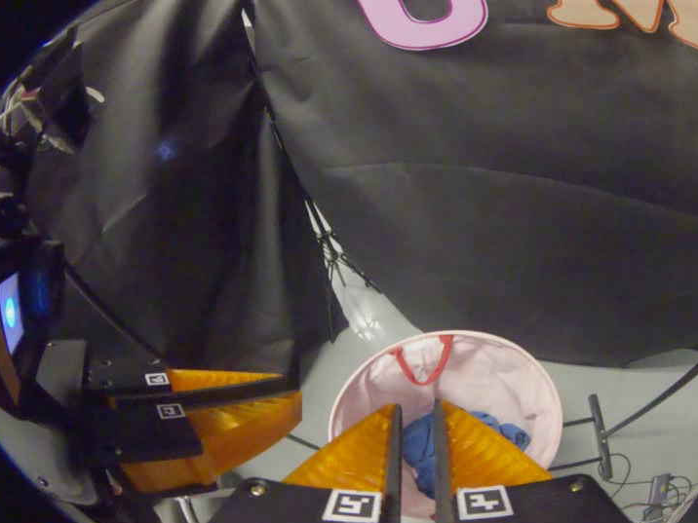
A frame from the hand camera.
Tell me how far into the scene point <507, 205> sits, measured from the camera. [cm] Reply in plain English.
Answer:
The camera is 52.7 cm from point <507, 205>.
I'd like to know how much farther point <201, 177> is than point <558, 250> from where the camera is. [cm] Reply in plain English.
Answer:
11.7 cm farther.
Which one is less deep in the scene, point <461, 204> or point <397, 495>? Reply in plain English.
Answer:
Point <397, 495>, by the look of it.
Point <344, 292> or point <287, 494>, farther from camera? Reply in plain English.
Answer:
Point <344, 292> is further away.
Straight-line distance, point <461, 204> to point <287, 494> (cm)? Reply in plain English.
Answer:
62.2 cm or so.
